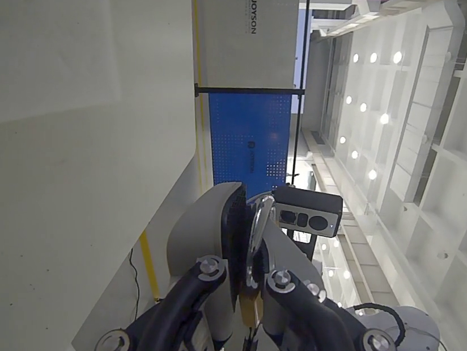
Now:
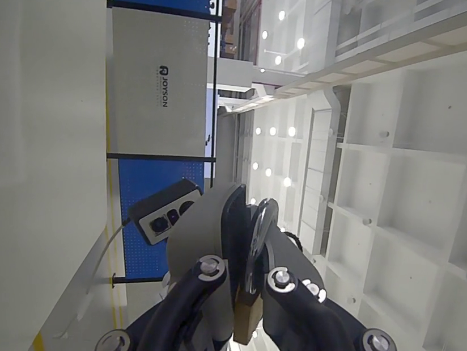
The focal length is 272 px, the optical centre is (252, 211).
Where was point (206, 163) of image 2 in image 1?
[294, 97]
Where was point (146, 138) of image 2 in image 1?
[234, 70]
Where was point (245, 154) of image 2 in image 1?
[338, 86]
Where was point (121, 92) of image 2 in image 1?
[210, 21]
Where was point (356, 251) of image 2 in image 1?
[459, 202]
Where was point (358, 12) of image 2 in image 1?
out of view
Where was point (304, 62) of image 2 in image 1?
out of view
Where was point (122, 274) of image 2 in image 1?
hidden
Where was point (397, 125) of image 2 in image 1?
out of view
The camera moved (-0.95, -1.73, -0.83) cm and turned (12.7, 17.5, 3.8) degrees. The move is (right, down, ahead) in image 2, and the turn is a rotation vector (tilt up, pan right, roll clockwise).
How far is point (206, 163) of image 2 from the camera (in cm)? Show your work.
In image 1: (294, 97)
Lens distortion: small
Corrected for the turn = (294, 97) rotated by (-12.7, -17.5, -3.8) degrees = (205, 163)
Parallax in x = 205 − 206 = -1 px, too small to triangulate
Depth by eye ≈ 291.2 cm
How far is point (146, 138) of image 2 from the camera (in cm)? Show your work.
In image 1: (234, 70)
Lens distortion: small
Corrected for the turn = (234, 70) rotated by (-12.7, -17.5, -3.8) degrees = (144, 137)
Parallax in x = 144 − 146 = -2 px, too small to triangulate
Depth by eye ≈ 263.6 cm
